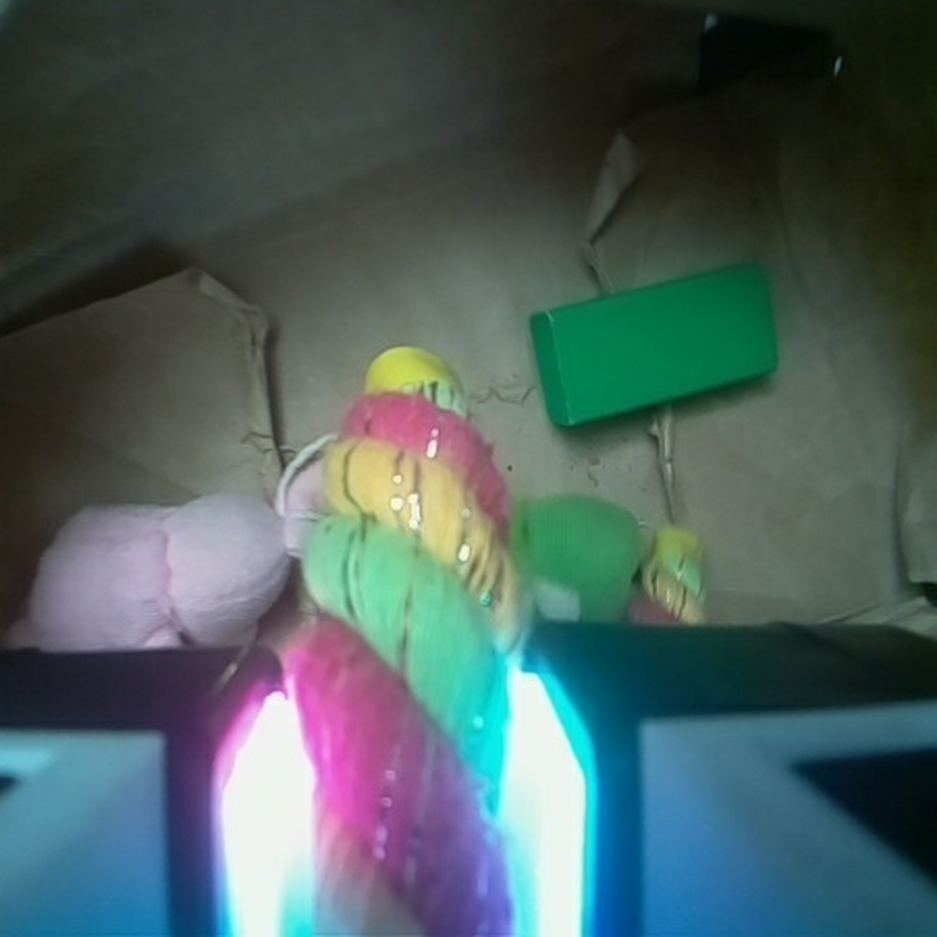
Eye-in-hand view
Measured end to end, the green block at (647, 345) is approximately 6.3 cm.
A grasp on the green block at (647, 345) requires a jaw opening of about 3.0 cm.
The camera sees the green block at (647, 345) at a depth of 17.5 cm.
